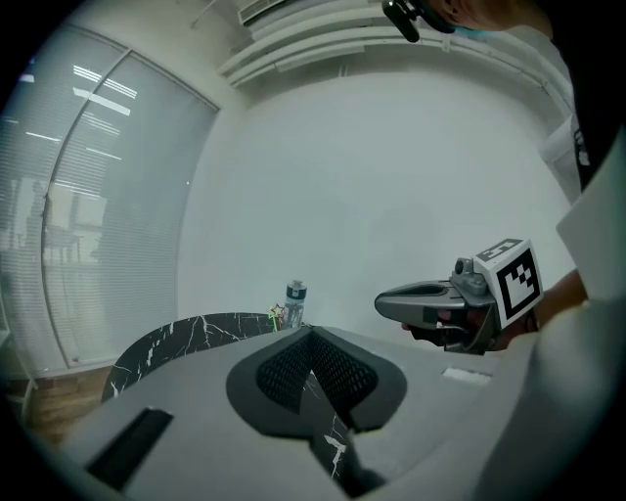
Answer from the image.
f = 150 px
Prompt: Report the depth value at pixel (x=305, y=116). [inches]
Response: 35.1 inches

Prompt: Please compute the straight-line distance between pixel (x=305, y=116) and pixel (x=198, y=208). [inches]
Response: 45.7 inches

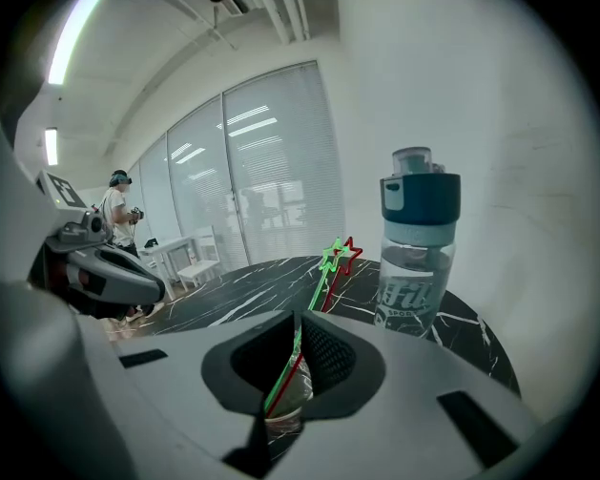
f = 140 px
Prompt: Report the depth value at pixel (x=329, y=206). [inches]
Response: 49.5 inches

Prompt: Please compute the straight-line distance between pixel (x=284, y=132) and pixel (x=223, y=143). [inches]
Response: 27.4 inches

